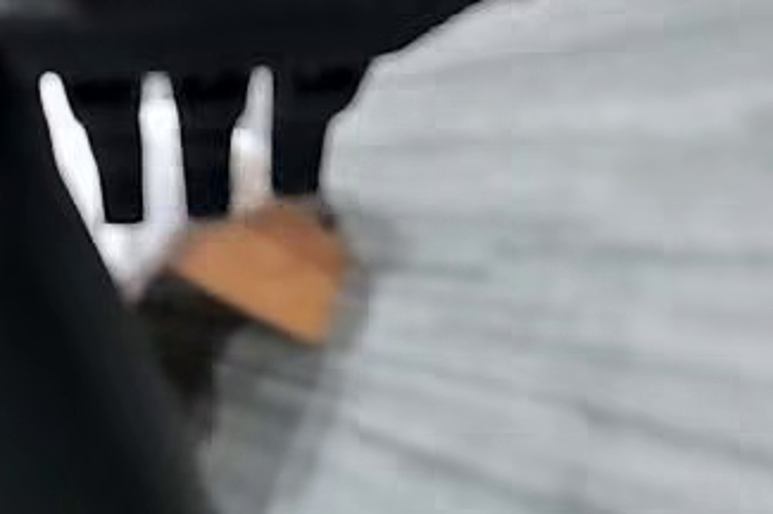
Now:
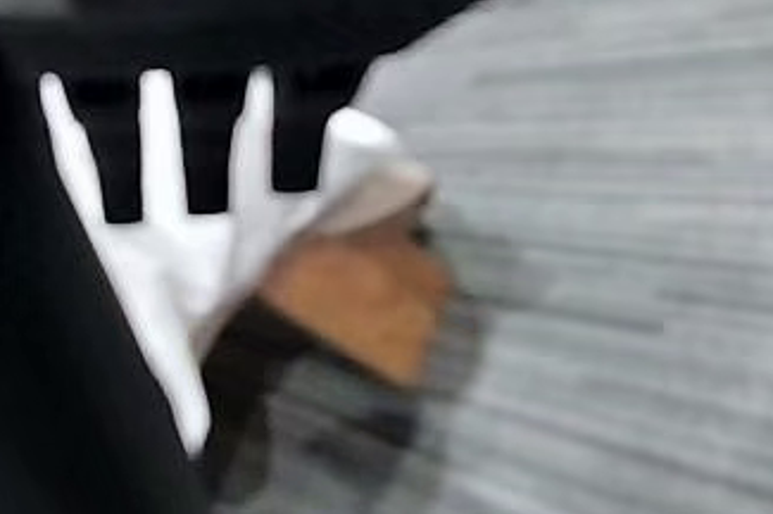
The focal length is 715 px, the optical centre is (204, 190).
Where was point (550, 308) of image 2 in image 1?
[419, 267]
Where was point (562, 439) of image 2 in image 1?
[425, 370]
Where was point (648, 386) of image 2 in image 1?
[484, 321]
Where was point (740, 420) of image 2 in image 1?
[543, 339]
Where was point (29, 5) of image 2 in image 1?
on the gripper
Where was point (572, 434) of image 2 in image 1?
[431, 365]
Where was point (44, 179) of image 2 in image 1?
on the gripper
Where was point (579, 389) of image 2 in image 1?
[437, 329]
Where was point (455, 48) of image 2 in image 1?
hidden
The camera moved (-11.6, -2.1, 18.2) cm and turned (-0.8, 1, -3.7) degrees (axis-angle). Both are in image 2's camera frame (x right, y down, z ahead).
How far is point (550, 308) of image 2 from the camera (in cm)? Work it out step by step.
In image 1: (419, 267)
Lens distortion: small
Corrected for the turn = (419, 267) rotated by (0.8, -1, 3.7) degrees = (400, 270)
Disparity in x = 400 - 550 = -150 px
Pixels from centre = 400 - 204 = 196 px
Depth = (focal length × move right - pixels from centre × move ahead) / disparity = (715 × (-11.6) - 196 × 18.2) / (-150) = (-8294 - 3567.2) / (-150) = -11861.2 / (-150) = 79.1 cm
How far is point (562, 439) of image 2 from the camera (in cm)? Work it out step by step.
In image 1: (425, 370)
Lens distortion: small
Corrected for the turn = (425, 370) rotated by (0.8, -1, 3.7) degrees = (399, 372)
Disparity in x = 399 - 562 = -163 px
Pixels from centre = 399 - 204 = 195 px
Depth = (focal length × move right - pixels from centre × move ahead) / disparity = (715 × (-11.6) - 195 × 18.2) / (-163) = (-8294 - 3549) / (-163) = -11843 / (-163) = 72.7 cm
